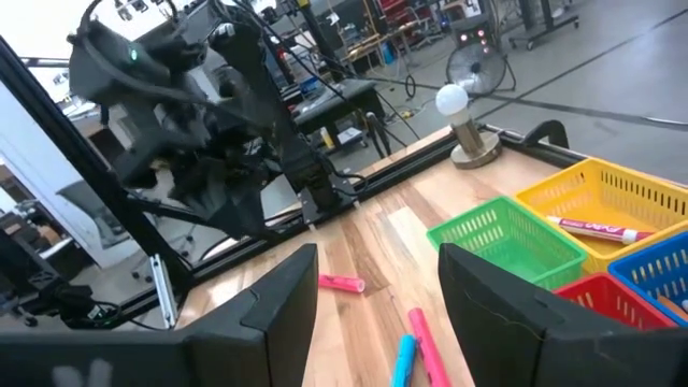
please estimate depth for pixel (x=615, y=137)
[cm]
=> approximately 205 centimeters
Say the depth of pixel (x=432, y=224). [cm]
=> approximately 57 centimeters
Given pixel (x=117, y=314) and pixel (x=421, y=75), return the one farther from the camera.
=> pixel (x=421, y=75)
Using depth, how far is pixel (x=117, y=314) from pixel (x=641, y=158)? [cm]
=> approximately 233 centimeters
